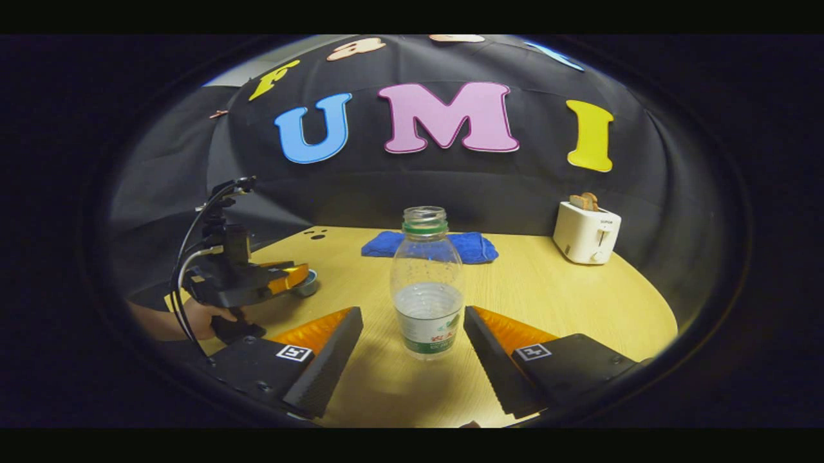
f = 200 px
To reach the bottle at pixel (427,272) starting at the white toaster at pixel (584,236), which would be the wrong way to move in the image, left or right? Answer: right
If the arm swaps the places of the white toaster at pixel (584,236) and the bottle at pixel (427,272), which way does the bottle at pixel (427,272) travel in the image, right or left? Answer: right
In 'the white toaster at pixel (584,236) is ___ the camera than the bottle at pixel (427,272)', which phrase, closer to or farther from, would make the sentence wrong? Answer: closer to
